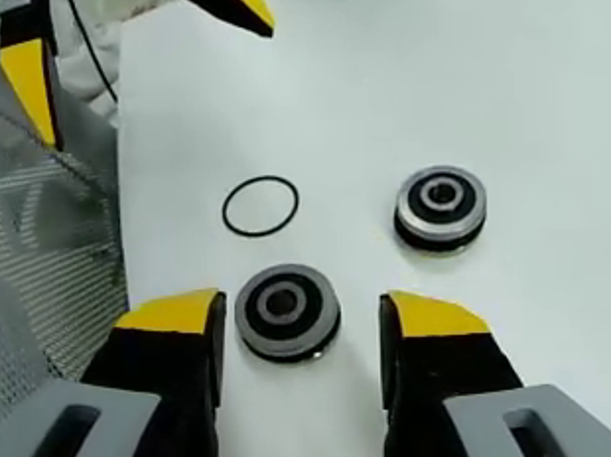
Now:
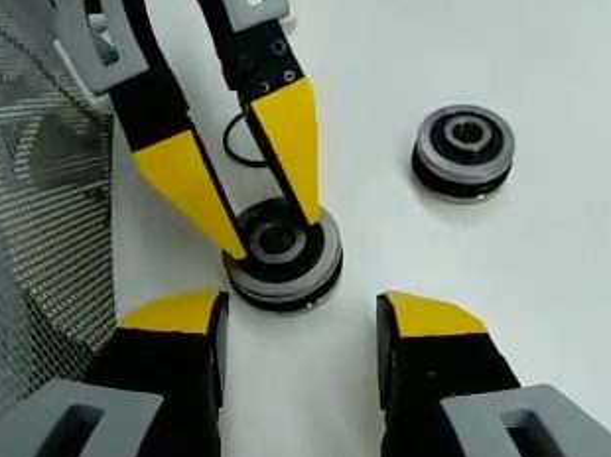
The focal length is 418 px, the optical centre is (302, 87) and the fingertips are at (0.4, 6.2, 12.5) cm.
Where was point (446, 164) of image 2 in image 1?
[424, 226]
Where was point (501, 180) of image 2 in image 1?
[477, 231]
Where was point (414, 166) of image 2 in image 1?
[396, 227]
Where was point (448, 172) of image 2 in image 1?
[427, 232]
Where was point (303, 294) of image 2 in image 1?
[306, 347]
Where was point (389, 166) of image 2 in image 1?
[374, 226]
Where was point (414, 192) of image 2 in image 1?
[398, 247]
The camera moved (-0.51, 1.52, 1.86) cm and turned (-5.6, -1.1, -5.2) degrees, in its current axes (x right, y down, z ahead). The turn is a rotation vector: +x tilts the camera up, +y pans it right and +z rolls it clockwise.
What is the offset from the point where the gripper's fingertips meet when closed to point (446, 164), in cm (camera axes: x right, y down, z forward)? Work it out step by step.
Same point in image 1: (424, 226)
Lens distortion: noticeable, but triangulation still works here
With the camera's turn undone = (424, 226) rotated by (5.6, 1.1, 5.2) degrees = (418, 193)
Shift in y = 193 − 164 = 29 px
Pixels from centre = 193 − 87 = 106 px
Depth = (focal length × move down − pixels from centre × move ahead) / shift = (418 × 1.52 − 106 × 1.86) / 29 = (635.36 − 197.16) / 29 = 438.2 / 29 = 15.1 cm
Right of the camera ≈ 5.5 cm
Down from the camera ≈ 2.9 cm
Offset = (right, down, depth) − fingertips = (5.5, 2.9, 15.1) − (0.4, 6.2, 12.5) = (5.1, -3.3, 2.6) cm
Between the fingers? no
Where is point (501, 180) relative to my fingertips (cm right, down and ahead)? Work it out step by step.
Same point in image 1: (477, 231)
Lens distortion: too large to triangulate
Depth ≈ 15.1 cm
Right of the camera ≈ 8.0 cm
Down from the camera ≈ 3.7 cm
Offset = (right, down, depth) − fingertips = (8.0, 3.7, 15.1) − (0.4, 6.2, 12.5) = (7.6, -2.5, 2.6) cm
Between the fingers? no
